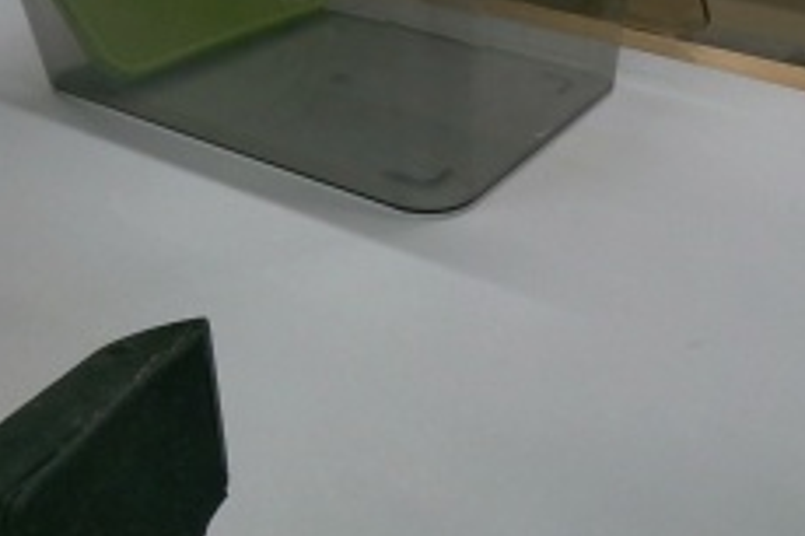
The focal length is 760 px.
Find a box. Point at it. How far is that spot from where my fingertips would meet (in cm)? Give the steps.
Where the fingertips would meet: pixel (569, 341), depth ≈ 11.2 cm
Box: pixel (355, 26), depth ≈ 23.6 cm
Forward = object depth − fingertip depth = 23.6 − 11.2 = 12.4 cm
Right of the fingertips ≈ -5.7 cm
Down from the fingertips ≈ -9.0 cm
Distance = √(forward² + right² + down²) = √(12.4² + (-5.7)² + (-9.0)²) = 16.3 cm
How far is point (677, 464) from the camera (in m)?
0.187
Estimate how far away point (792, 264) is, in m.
0.259
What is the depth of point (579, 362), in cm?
21.4
